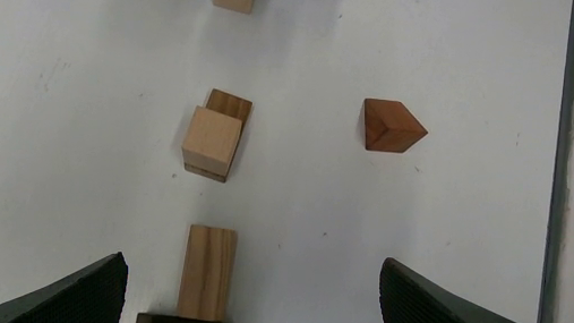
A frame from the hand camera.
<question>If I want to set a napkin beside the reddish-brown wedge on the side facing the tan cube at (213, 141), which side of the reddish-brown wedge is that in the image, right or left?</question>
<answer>left</answer>
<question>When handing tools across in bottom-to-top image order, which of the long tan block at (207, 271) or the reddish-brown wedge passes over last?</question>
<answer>the reddish-brown wedge</answer>
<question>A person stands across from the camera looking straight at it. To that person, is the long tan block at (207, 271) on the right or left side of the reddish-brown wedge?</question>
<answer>right</answer>
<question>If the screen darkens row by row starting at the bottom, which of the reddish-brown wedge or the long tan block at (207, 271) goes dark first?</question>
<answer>the long tan block</answer>
